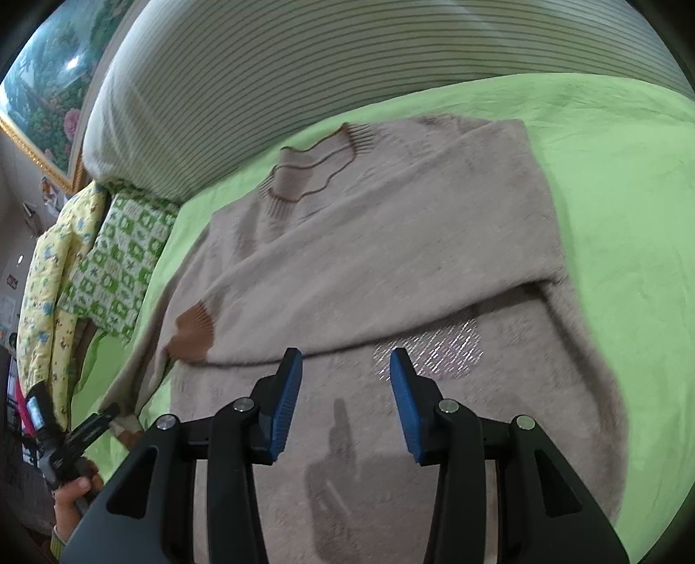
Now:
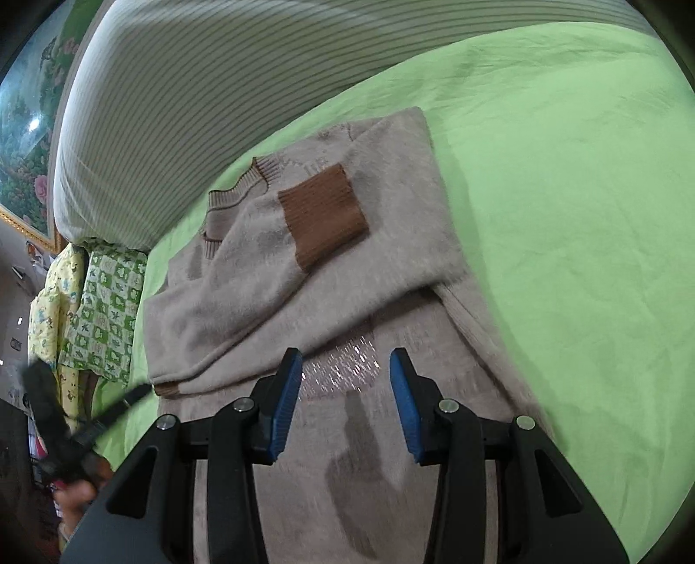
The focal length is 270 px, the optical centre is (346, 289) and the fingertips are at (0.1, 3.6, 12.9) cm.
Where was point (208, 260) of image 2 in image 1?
[271, 220]
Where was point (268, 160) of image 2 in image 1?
[362, 129]
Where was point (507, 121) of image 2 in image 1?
[594, 157]
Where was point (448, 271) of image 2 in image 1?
[559, 273]
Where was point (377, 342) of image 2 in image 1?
[480, 330]
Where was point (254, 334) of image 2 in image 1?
[332, 308]
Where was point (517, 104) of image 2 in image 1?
[601, 145]
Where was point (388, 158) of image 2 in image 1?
[500, 159]
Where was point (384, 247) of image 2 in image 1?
[498, 240]
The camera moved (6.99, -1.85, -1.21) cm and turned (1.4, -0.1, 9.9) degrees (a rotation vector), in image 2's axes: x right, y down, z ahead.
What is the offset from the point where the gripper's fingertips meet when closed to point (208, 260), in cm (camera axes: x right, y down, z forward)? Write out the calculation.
Match in image 1: (271, 220)
Lens distortion: too large to triangulate
Estimated depth ≈ 29.2 cm
Right of the camera ≈ -16.6 cm
Down from the camera ≈ -3.5 cm
From the fingertips = (right, down, depth) - fingertips = (-16.6, -3.5, 29.2) - (0.1, 3.6, 12.9) = (-16.7, -7.1, 16.3) cm
Is that point where the fingertips would close? no
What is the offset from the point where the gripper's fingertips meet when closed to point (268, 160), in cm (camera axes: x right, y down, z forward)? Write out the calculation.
Match in image 1: (362, 129)
Lens distortion: too large to triangulate
Estimated depth ≈ 25.6 cm
Right of the camera ≈ -8.4 cm
Down from the camera ≈ -13.9 cm
From the fingertips = (right, down, depth) - fingertips = (-8.4, -13.9, 25.6) - (0.1, 3.6, 12.9) = (-8.5, -17.5, 12.7) cm
Is that point where the fingertips would close? no
